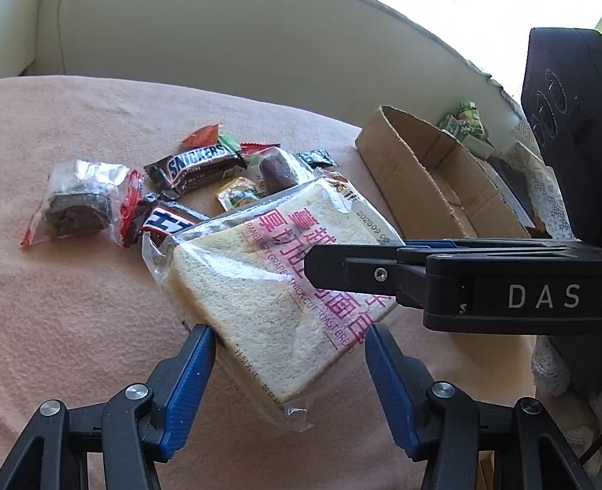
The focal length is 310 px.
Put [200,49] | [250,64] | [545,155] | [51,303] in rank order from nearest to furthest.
[545,155] → [51,303] → [200,49] → [250,64]

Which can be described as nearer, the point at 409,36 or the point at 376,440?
the point at 376,440

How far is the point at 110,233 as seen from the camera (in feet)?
0.568

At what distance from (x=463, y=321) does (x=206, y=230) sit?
3.97 inches

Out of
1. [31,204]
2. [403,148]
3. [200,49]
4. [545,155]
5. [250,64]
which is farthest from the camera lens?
[250,64]

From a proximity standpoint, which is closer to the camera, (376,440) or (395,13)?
(376,440)

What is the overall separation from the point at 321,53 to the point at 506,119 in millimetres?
778

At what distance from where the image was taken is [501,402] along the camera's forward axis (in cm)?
21.5

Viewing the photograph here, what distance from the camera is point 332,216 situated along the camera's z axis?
0.152 metres

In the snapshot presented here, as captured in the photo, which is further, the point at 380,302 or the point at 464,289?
the point at 380,302

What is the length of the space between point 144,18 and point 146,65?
0.118m

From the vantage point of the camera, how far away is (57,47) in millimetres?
441

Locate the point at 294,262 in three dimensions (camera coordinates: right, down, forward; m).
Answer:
(-0.003, 0.007, 0.130)

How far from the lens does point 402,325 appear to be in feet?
0.734

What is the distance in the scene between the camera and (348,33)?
0.633 metres

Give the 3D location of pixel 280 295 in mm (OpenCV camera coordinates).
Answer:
(-8, 19, 120)

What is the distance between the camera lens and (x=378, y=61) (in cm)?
71.2

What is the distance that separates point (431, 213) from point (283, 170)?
0.126 m

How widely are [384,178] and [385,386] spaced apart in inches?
10.00

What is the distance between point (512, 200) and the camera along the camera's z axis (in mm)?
879

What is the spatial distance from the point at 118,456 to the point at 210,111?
0.319m

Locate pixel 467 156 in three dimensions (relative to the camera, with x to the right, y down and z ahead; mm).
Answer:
(236, -125, 388)

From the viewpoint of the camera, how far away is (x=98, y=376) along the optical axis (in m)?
0.123
